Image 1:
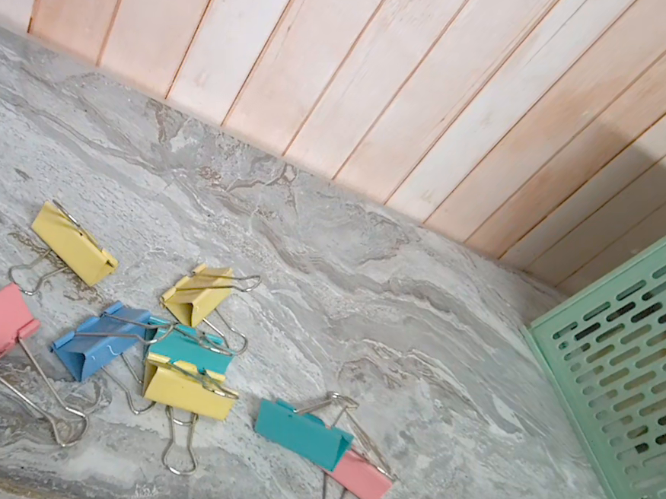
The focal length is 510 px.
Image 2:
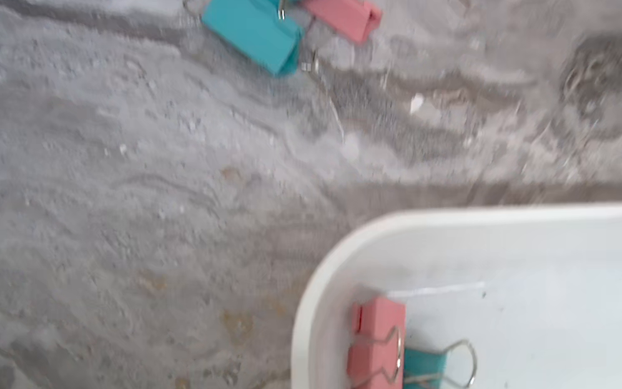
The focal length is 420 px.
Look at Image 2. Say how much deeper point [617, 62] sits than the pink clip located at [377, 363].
106 mm
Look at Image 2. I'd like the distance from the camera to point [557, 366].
190 mm
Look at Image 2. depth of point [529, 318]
199 mm
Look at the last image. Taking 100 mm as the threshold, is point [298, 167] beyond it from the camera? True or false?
true
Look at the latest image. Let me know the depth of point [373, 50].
262 mm
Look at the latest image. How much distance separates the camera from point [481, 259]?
182 mm
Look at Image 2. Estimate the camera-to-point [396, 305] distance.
173 mm
